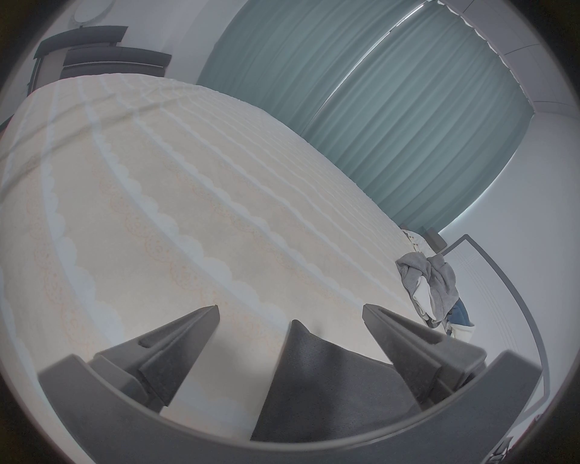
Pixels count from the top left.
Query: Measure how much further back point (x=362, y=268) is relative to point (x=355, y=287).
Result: ~5.1 centimetres
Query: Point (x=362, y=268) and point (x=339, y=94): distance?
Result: ~153.1 centimetres
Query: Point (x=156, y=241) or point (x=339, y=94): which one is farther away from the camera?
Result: Point (x=339, y=94)
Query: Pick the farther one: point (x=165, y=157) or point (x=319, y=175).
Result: Point (x=319, y=175)
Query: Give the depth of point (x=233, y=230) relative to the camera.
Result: ~14.8 centimetres
